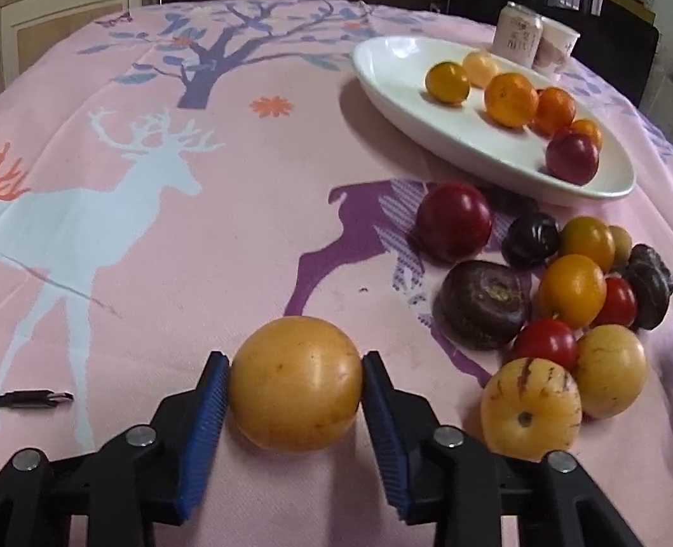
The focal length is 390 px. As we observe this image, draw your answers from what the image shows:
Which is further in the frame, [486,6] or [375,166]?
[486,6]

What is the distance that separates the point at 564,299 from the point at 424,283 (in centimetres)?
6.9

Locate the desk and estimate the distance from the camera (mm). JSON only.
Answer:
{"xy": [172, 255], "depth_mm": 169}

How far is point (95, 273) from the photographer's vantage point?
15.3cm

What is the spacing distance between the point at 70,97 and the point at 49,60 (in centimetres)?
15.3

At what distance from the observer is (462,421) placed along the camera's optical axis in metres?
0.14

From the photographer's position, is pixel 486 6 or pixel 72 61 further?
pixel 486 6

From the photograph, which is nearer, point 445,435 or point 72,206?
point 445,435

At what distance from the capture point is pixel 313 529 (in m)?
0.11

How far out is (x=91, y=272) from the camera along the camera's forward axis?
0.502 ft

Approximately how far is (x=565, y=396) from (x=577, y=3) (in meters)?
2.90

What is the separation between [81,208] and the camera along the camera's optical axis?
17.5cm

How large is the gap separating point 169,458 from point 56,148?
0.24 m

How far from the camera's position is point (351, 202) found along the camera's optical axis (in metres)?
0.21

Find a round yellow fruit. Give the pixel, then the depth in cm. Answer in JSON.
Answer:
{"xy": [297, 384], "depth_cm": 10.4}

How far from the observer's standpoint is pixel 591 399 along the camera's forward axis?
13.3 centimetres

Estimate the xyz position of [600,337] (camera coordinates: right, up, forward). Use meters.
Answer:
(0.115, -0.028, 0.139)

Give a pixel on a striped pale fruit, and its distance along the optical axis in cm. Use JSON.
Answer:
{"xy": [531, 408], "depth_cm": 11.4}

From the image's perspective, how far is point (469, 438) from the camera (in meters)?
0.08

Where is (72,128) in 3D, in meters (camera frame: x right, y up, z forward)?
(-0.185, 0.104, 0.217)
